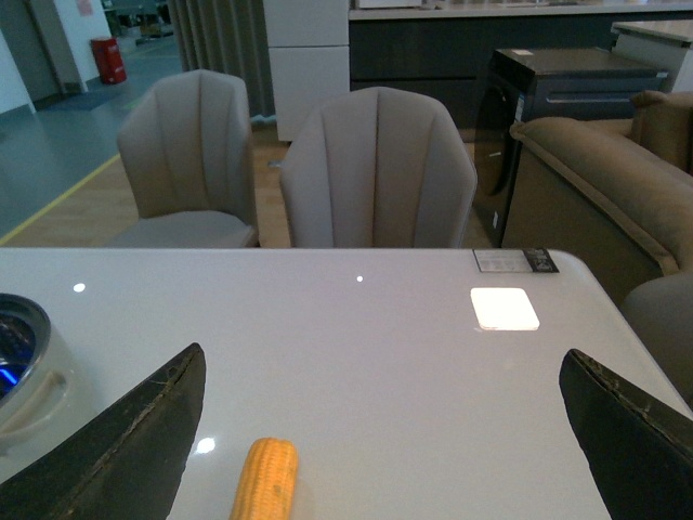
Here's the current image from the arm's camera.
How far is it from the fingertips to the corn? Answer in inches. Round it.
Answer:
13 in.
